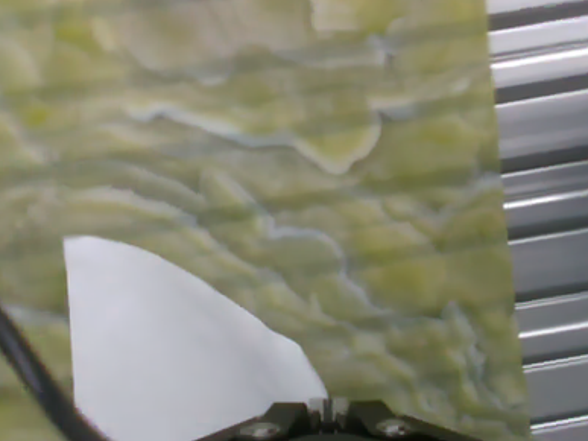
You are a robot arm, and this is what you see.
Judging by eye, pixel (96, 276) is 15in from the camera.
Pixel (515, 174) and pixel (335, 335) sit about 5in from each other.
The vector from pixel (166, 160) to pixel (277, 44) has a length of 3in.
